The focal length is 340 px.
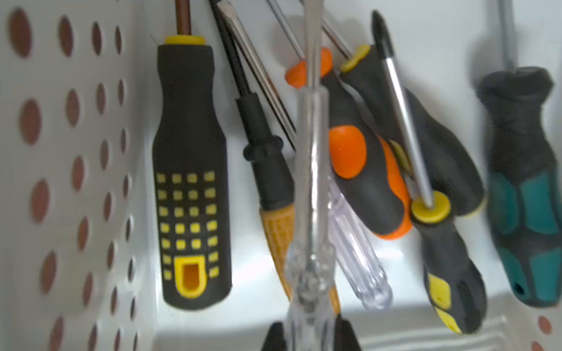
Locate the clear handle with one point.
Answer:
(310, 194)

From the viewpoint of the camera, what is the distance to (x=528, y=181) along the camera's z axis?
0.448ft

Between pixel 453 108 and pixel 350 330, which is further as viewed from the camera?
pixel 453 108

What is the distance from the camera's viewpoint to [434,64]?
14.2 centimetres

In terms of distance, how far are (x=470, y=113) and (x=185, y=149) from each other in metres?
0.128

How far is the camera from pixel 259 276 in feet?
0.548

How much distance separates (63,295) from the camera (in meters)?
0.095

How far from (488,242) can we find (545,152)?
6.2cm

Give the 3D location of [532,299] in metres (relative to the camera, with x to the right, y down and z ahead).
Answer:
(0.118, 0.054, 0.155)

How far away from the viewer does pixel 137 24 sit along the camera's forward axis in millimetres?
122

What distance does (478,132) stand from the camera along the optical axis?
156 mm

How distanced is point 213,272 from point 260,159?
0.042 metres

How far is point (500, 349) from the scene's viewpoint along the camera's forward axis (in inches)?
7.64

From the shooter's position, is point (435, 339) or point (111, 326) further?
point (435, 339)

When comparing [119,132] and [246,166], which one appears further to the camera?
[246,166]

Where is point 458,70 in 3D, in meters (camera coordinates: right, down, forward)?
(0.081, -0.045, 0.144)

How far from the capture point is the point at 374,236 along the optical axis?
0.556 ft

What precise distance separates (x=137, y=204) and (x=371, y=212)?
0.302 feet
